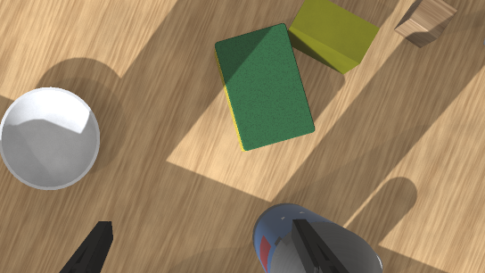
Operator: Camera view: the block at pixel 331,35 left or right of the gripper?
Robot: Right
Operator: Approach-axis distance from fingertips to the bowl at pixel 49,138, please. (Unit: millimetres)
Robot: 245 mm
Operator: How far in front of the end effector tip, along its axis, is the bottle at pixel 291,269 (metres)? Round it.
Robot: 0.07 m
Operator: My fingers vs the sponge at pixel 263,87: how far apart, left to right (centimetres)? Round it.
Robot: Right 6 cm
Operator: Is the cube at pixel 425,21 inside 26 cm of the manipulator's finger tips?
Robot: No
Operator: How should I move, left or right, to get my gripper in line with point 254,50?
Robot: Right
